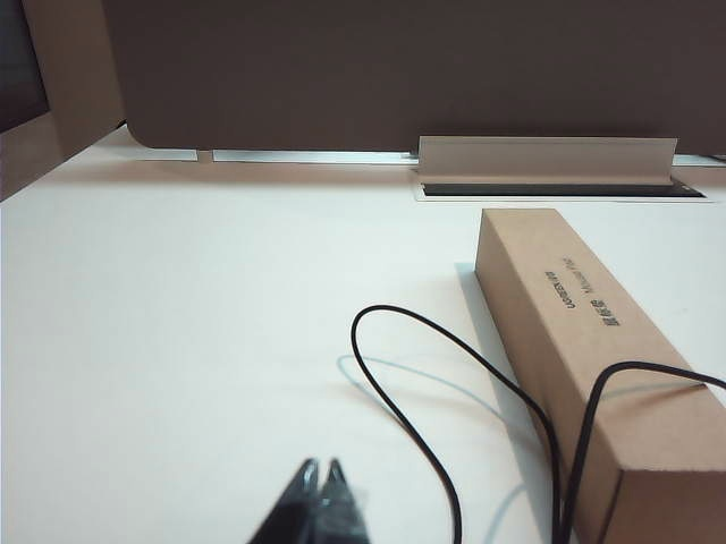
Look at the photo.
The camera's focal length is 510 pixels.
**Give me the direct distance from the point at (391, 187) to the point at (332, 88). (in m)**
0.160

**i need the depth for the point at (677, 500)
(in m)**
0.219

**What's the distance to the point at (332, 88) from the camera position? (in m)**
0.713

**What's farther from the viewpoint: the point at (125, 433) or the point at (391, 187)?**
point at (391, 187)

